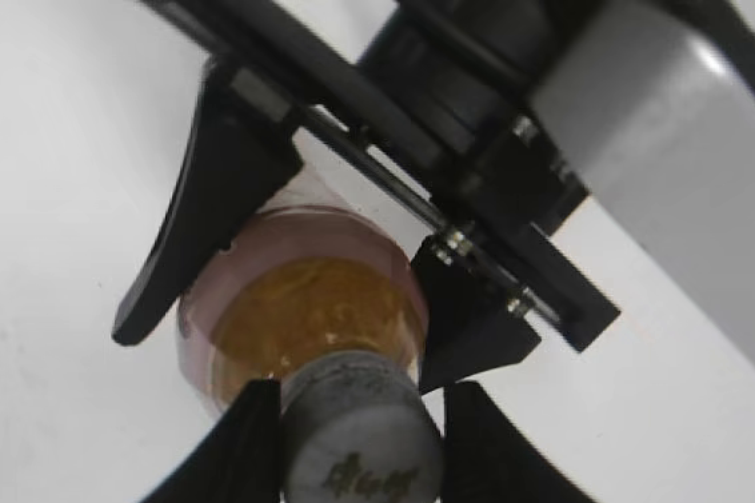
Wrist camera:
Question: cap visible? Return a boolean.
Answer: True

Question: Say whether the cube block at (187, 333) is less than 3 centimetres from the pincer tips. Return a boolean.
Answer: Cube block not found

